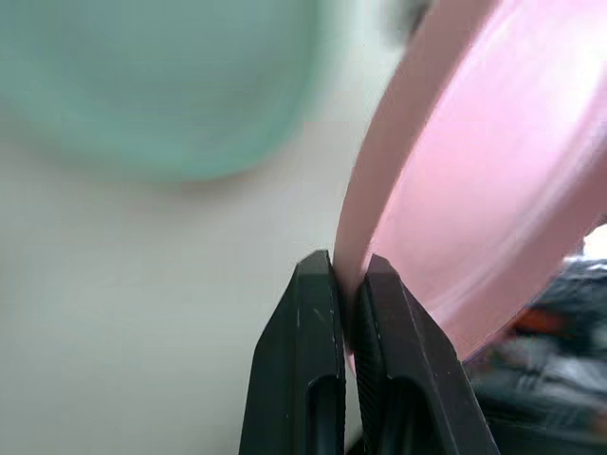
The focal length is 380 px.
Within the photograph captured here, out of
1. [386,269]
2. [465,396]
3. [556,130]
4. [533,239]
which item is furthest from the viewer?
[533,239]

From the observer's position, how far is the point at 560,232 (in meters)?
0.191

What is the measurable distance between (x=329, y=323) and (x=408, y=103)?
0.041m

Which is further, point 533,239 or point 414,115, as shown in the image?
point 533,239

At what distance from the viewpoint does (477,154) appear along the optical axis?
12.0cm

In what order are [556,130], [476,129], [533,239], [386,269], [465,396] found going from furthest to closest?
[533,239] → [556,130] → [476,129] → [386,269] → [465,396]

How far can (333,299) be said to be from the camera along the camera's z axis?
7.4 centimetres

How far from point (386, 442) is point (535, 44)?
0.368ft

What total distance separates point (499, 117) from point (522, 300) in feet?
0.388

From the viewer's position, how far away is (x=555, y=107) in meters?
0.138

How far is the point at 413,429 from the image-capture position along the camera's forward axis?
6.1 centimetres

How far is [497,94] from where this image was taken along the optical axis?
109 mm

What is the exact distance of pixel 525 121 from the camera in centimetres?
12.9

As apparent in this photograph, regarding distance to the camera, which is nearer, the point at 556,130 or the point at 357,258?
the point at 357,258

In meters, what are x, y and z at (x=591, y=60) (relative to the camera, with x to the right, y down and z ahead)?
(0.101, -0.061, 0.130)

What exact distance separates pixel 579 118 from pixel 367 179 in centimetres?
14.7

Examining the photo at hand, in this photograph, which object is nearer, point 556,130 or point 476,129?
point 476,129

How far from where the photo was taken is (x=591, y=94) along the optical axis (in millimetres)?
153

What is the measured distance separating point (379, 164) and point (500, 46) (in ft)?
0.203

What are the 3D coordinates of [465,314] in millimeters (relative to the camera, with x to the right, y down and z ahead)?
(81, 41, 187)

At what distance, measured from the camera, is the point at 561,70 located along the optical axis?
12.3cm

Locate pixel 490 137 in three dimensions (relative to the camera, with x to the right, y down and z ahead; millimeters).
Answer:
(60, -31, 120)

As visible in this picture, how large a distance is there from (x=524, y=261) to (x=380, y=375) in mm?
165
